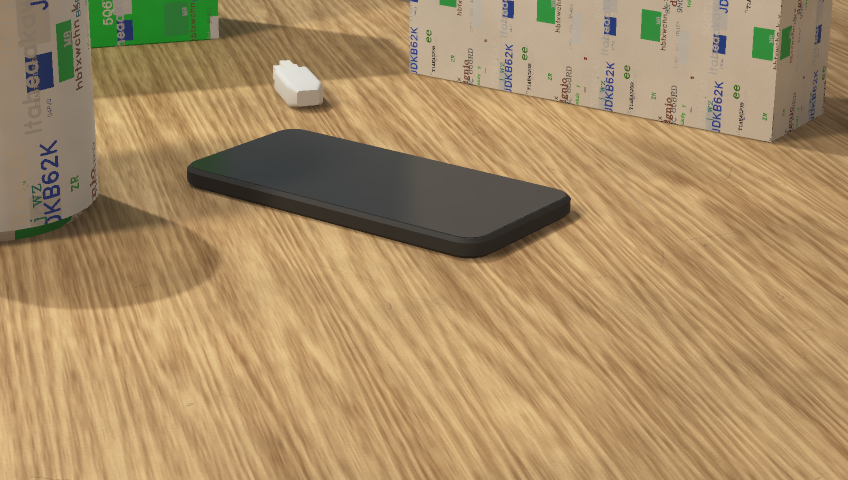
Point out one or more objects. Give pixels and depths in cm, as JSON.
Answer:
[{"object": "phone", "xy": [382, 192], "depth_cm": 75.5}]

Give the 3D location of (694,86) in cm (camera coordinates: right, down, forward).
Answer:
(12.2, -6.9, 86.0)

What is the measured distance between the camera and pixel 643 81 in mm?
875

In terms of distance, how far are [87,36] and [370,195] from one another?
0.412ft

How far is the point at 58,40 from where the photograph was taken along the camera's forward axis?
0.71m

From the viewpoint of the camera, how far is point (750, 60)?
84.0 centimetres

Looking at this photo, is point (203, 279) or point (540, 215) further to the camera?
point (540, 215)

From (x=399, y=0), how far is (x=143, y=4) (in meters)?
0.17

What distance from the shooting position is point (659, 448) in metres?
0.56

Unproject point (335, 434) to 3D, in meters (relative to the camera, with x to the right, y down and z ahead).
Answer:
(-0.027, 0.058, 0.570)

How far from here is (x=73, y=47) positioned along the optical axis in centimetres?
71.7

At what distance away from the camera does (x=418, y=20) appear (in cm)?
94.0

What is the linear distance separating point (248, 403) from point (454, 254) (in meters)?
0.14

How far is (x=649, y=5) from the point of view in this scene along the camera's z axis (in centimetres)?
86.2

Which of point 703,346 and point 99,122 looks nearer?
point 703,346

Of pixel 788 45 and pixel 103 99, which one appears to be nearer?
pixel 788 45

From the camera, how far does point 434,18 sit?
0.93 metres

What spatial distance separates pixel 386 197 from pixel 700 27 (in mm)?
188
